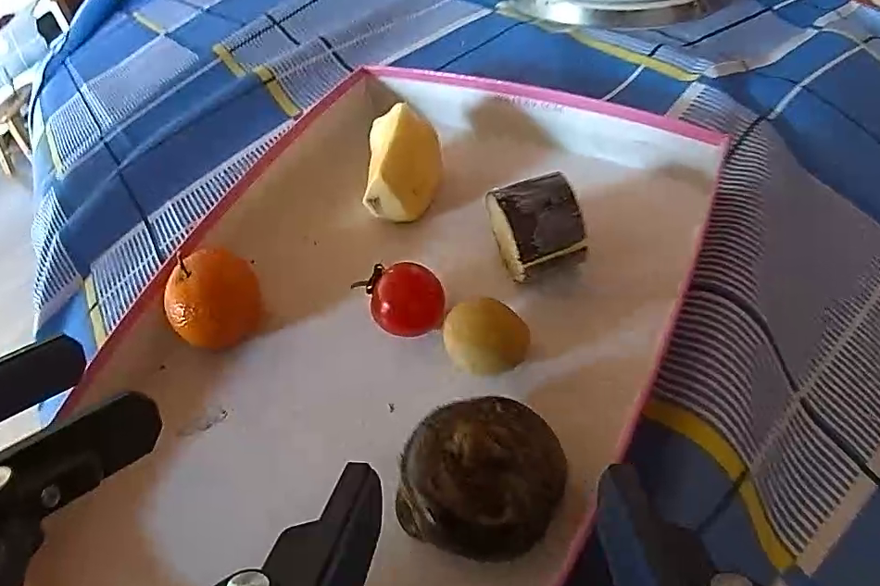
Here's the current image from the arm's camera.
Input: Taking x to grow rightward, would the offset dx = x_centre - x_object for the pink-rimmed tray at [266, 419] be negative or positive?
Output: positive
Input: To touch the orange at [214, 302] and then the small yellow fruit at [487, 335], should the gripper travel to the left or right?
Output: right
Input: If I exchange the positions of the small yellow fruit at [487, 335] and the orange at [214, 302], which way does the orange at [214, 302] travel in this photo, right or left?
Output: right
